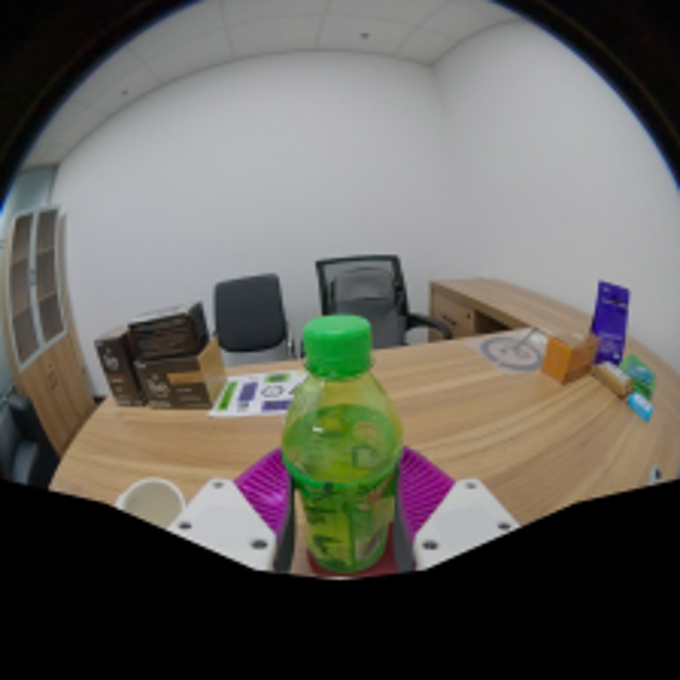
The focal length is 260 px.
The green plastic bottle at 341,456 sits 9.6cm from the camera.
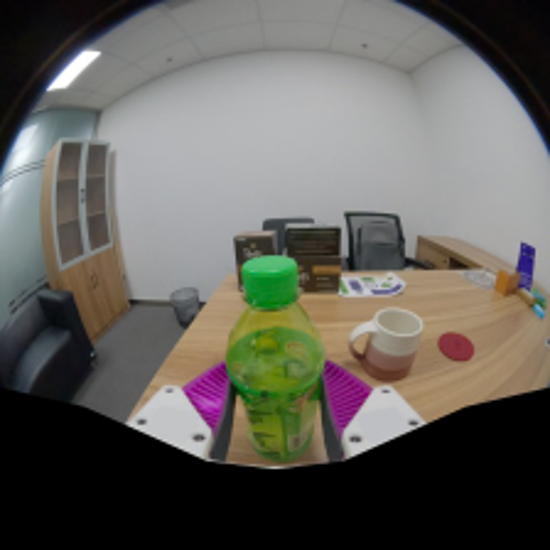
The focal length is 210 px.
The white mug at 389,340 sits 23.2cm from the camera.
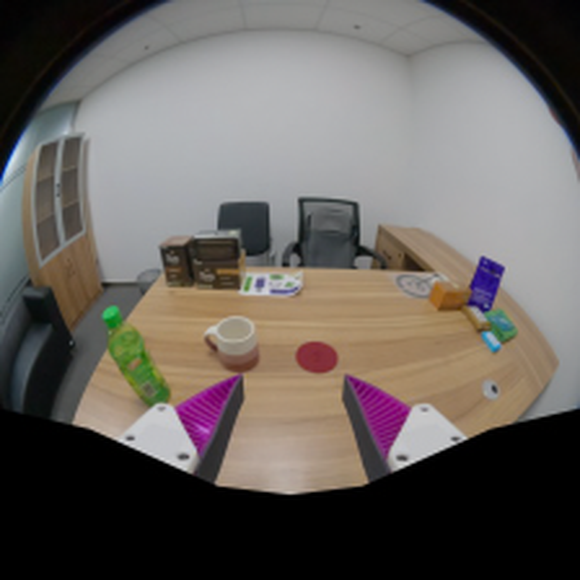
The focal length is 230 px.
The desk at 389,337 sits 50.9cm from the camera.
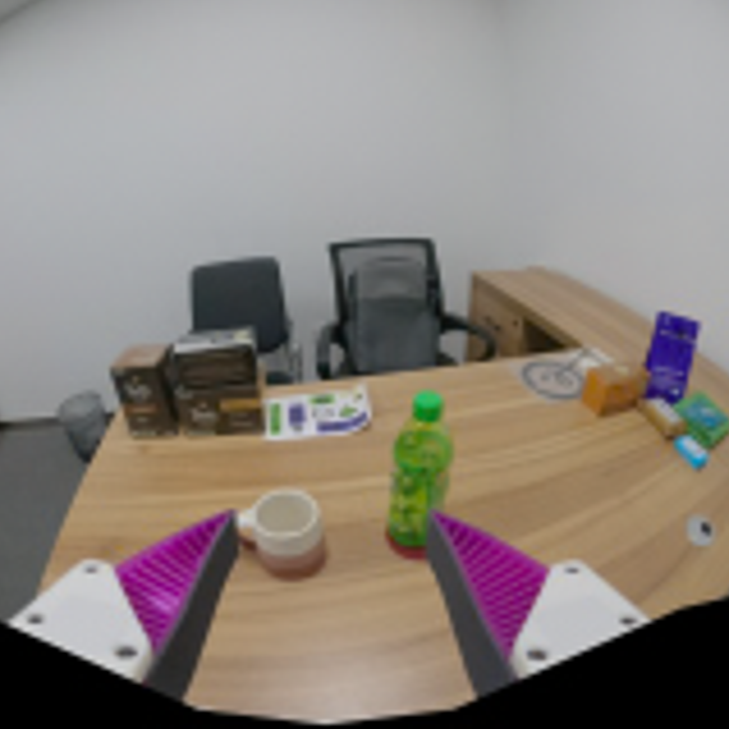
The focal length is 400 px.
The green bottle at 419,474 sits 39.9cm from the camera.
